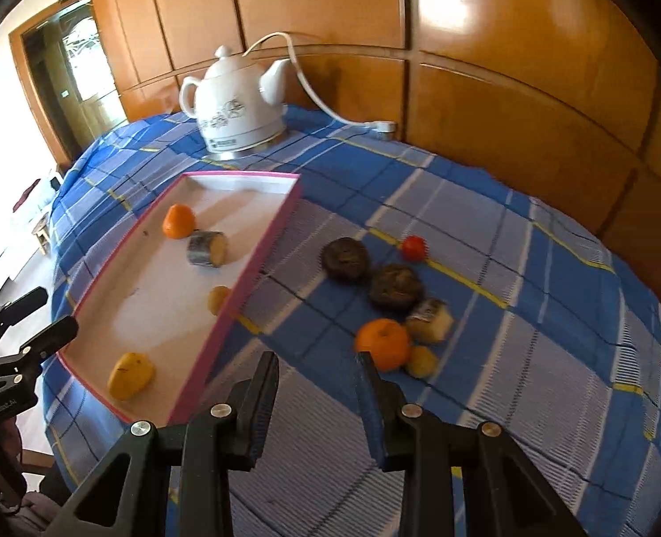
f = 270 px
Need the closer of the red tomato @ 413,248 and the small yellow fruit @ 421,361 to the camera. The small yellow fruit.
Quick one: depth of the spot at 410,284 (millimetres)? 218 millimetres.
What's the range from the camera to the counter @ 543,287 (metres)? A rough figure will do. 0.23 metres.
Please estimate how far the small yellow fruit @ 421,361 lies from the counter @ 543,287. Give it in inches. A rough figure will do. 7 inches.
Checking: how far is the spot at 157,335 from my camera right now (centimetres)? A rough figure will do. 21 centimetres.
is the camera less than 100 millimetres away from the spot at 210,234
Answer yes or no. No.
